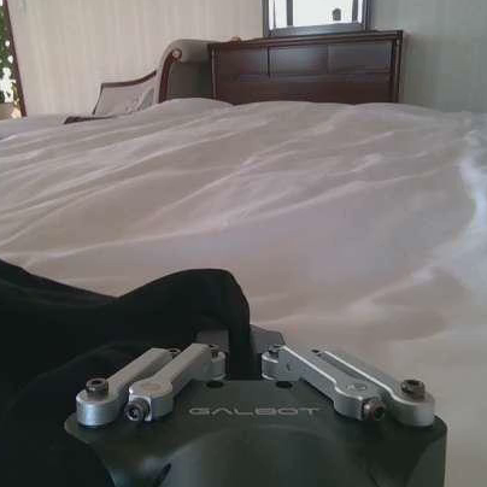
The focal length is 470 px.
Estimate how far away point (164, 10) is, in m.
3.45
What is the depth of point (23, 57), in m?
4.08
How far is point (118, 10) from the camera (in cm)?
358.6
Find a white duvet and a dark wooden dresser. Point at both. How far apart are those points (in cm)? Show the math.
White duvet: pixel (430, 242), depth ≈ 36.6 cm
Dark wooden dresser: pixel (350, 68), depth ≈ 264.0 cm
Gap in the image plane ≈ 109.7 cm
Depth gap = 264.0 − 36.6 = 227.4 cm
Straight-line distance = √(gap in the image plane² + depth gap²) = √(109.7² + 227.4²) = 252.5 cm
